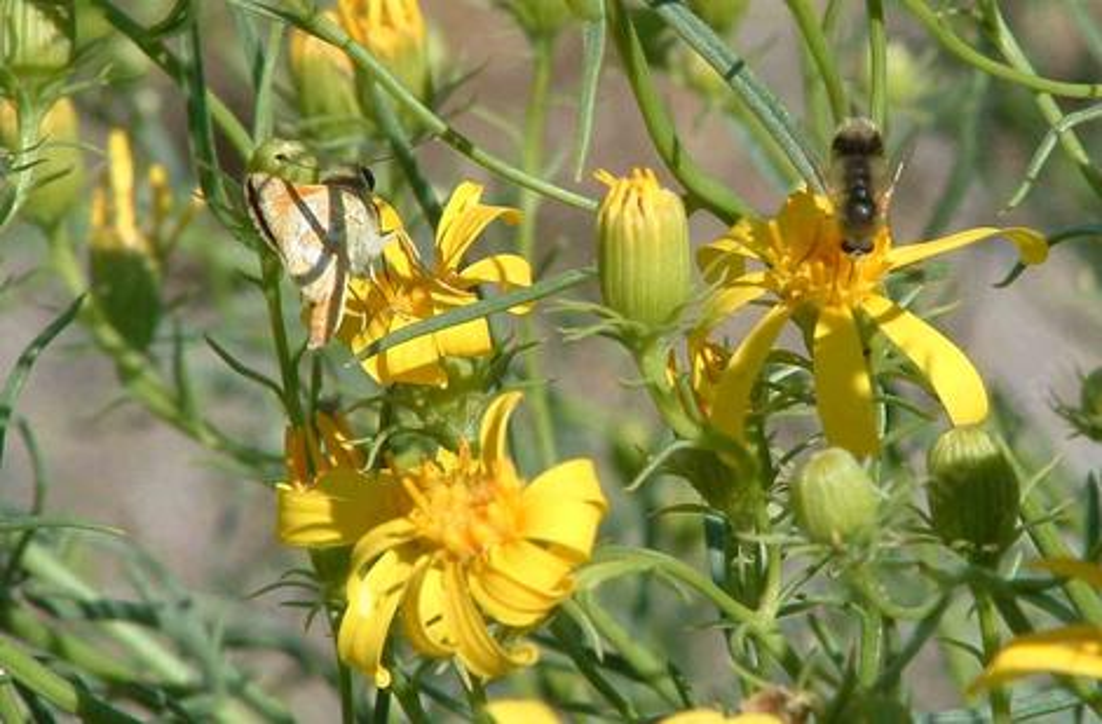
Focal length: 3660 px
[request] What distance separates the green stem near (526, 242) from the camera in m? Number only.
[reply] 0.39
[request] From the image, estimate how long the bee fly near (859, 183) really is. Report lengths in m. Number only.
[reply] 0.01
